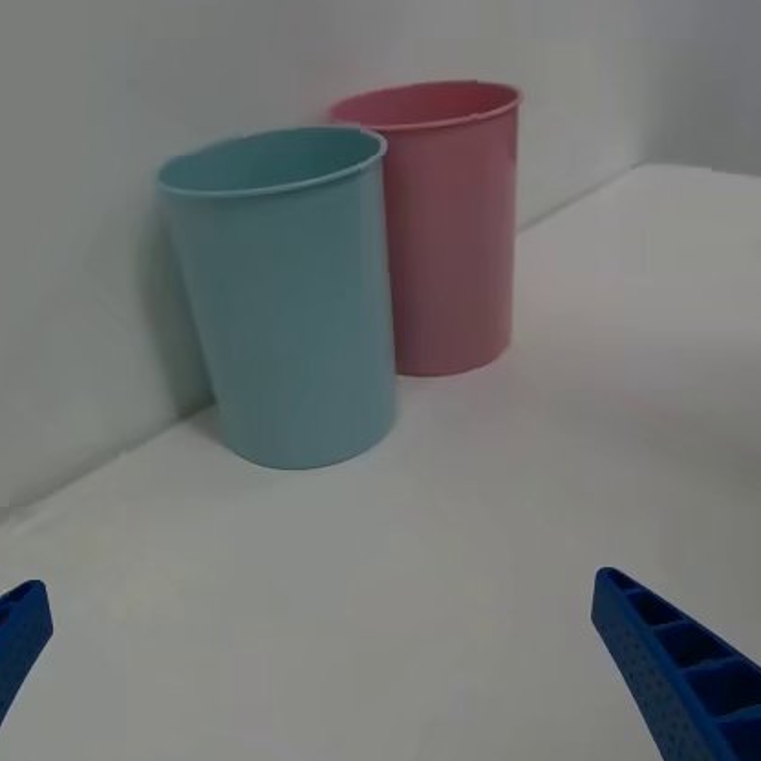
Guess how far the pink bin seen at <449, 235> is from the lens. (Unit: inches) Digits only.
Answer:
22.9
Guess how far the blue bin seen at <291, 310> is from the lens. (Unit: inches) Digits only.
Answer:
19.2
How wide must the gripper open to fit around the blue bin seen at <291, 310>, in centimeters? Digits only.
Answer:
14.7
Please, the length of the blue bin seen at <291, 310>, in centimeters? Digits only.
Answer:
26.7
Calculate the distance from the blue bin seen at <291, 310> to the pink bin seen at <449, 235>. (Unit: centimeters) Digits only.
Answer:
16.9
